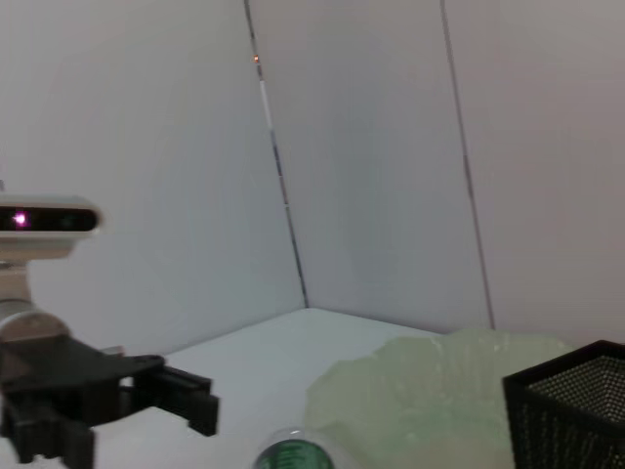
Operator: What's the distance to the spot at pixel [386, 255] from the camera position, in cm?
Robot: Maybe 81 centimetres.
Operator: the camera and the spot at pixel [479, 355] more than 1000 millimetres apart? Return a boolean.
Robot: false
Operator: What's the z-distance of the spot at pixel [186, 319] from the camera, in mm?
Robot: Roughly 918 millimetres from the viewpoint.
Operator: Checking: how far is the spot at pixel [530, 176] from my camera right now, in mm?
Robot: That's 590 millimetres.
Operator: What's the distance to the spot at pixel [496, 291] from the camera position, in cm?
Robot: Estimated at 66 centimetres.
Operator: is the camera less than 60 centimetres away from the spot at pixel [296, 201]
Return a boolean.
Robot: false
